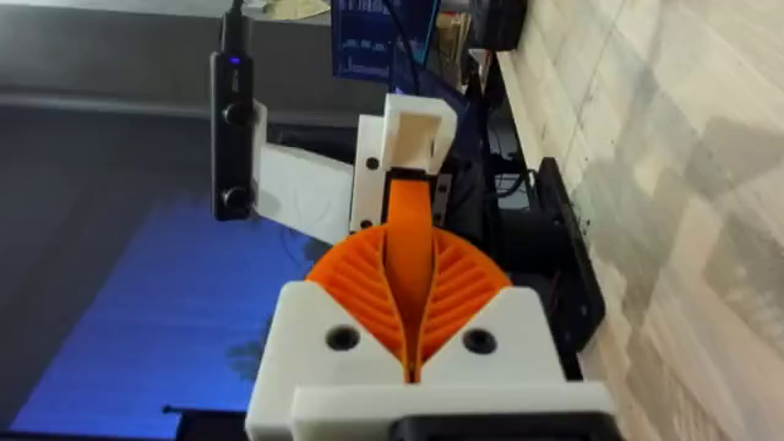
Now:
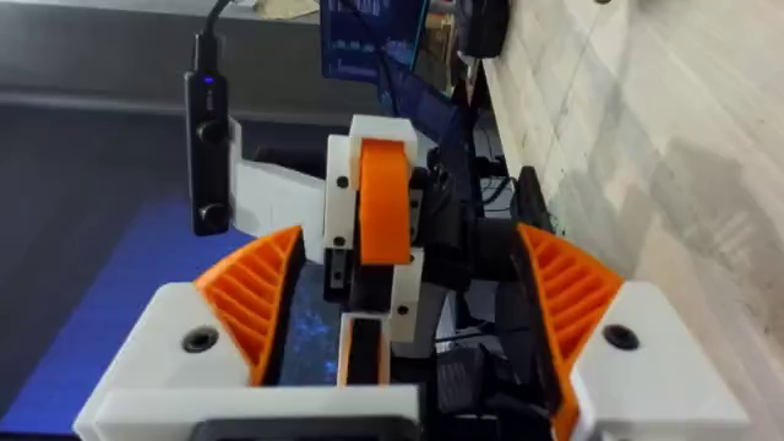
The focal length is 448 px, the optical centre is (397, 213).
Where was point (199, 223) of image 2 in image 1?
[220, 208]
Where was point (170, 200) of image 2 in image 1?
[180, 200]
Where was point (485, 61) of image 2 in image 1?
[500, 55]
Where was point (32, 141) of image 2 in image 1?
[44, 142]
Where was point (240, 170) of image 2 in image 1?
[264, 154]
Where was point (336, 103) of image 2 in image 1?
[343, 103]
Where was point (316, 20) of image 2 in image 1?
[326, 20]
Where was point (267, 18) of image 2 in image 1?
[277, 19]
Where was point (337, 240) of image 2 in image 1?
[364, 224]
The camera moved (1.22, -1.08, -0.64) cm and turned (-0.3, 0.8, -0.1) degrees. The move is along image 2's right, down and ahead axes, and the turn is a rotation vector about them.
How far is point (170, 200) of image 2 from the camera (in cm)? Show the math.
Same point in image 1: (180, 200)
Lens distortion: small
With the camera's turn undone = (180, 200) rotated by (0.3, -0.8, 0.1) degrees = (172, 197)
Shift in y = 197 - 200 = -3 px, too small to triangulate
Depth: about 204.2 cm
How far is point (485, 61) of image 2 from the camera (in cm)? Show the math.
Same point in image 1: (500, 55)
Lens distortion: small
With the camera's turn undone = (500, 55) rotated by (0.3, -0.8, 0.1) degrees = (494, 53)
Shift in x = 494 - 485 = 9 px, too small to triangulate
Depth: about 69.3 cm
